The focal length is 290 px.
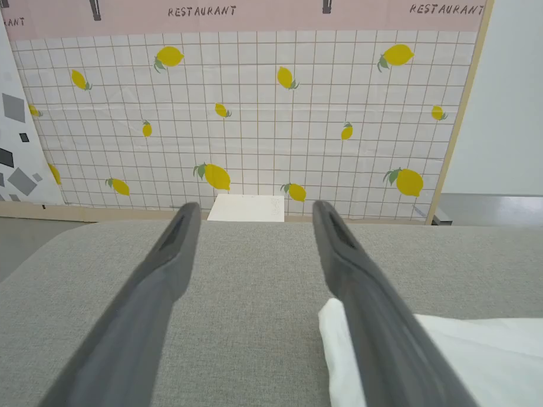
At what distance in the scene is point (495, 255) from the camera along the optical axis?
0.36 metres

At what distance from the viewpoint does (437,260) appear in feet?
1.16

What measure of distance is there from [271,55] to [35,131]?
2.588 feet

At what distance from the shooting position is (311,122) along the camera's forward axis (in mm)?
836

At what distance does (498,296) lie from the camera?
0.30m

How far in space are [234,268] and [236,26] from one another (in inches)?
25.68

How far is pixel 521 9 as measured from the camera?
0.84m

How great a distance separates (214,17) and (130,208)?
679 mm

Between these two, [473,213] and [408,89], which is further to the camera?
[473,213]

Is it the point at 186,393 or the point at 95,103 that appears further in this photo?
the point at 95,103

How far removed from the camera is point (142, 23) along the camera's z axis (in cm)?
70.4

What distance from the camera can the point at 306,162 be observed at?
2.941 feet

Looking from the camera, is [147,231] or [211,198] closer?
[147,231]

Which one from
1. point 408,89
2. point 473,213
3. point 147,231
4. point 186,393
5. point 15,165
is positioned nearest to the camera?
point 186,393

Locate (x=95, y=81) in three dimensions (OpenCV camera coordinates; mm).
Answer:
(-513, -356, 778)

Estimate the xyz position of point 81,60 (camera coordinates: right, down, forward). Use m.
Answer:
(-0.537, -0.407, 0.747)

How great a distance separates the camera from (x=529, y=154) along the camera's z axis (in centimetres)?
106.2

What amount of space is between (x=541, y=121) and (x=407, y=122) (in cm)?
56.0

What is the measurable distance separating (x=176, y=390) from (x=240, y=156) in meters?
0.74

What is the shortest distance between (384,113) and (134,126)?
734 mm

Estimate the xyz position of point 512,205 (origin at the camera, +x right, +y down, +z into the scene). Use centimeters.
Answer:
(91.0, 0.6, 115.4)

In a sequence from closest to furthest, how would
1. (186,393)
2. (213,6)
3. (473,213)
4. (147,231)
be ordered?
(186,393), (147,231), (213,6), (473,213)

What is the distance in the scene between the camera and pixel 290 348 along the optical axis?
244 mm
